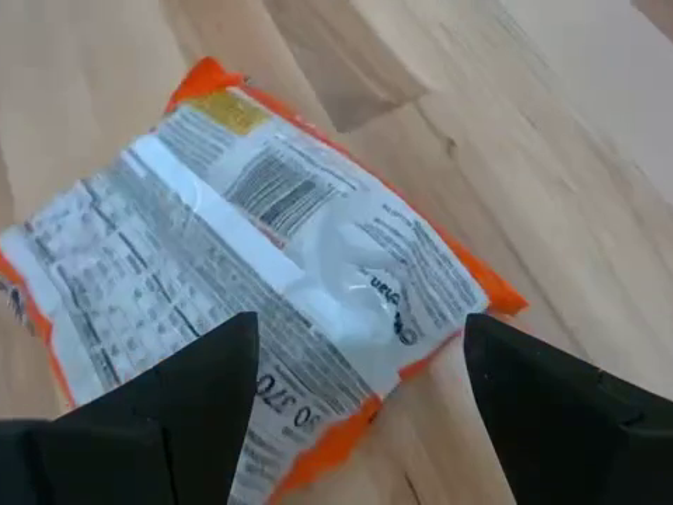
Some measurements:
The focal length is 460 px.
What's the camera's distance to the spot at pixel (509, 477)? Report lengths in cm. Somewhere near 8.8 cm.
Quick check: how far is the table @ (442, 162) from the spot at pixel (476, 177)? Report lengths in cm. Around 1.4 cm.
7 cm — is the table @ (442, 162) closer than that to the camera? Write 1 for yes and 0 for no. 0
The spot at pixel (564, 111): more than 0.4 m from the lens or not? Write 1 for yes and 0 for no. 0
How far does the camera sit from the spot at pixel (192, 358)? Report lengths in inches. Approximately 3.0 in.
